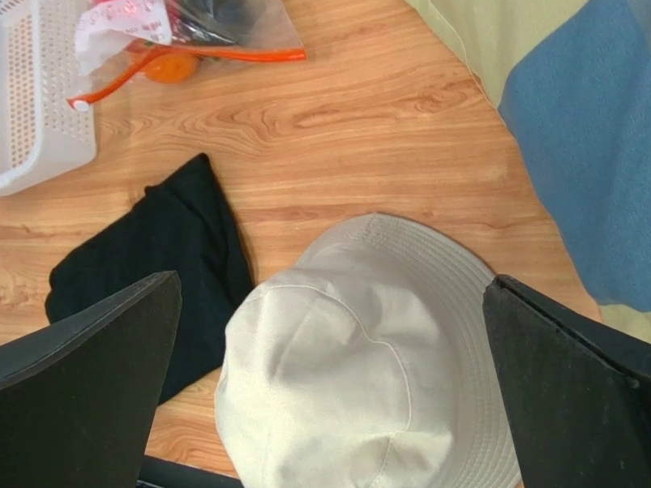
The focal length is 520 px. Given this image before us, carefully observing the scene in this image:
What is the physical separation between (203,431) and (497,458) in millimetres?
308

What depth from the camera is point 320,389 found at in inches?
12.74

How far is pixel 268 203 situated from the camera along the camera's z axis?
0.537 meters

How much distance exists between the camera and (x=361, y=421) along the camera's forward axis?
32.0 centimetres

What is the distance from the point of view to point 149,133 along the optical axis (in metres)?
0.628

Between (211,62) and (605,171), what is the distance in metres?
0.450

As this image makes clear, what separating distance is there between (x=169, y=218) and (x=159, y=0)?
0.224m

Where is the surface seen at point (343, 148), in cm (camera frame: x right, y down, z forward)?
(1.7, -9.2, 49.9)

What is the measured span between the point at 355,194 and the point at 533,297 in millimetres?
374

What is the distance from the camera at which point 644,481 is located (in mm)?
73

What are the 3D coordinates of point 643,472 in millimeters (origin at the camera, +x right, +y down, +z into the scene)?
(44, 32, 73)

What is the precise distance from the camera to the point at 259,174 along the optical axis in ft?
1.786

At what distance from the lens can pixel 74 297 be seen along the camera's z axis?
0.647 metres

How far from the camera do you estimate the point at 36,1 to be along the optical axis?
22.97 inches

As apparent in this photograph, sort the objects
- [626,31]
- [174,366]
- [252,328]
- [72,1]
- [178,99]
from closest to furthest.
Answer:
[626,31] → [252,328] → [174,366] → [178,99] → [72,1]

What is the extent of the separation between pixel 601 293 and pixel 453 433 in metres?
0.128

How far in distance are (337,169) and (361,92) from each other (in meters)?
0.076

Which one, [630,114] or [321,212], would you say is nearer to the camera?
[630,114]

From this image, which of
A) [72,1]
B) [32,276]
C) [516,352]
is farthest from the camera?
[32,276]

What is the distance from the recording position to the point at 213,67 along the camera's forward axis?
1.925 ft

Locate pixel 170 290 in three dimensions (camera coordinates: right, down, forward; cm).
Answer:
(-4.2, 1.3, 14.3)

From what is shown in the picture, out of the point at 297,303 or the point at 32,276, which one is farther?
the point at 32,276

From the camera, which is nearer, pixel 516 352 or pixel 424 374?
pixel 516 352
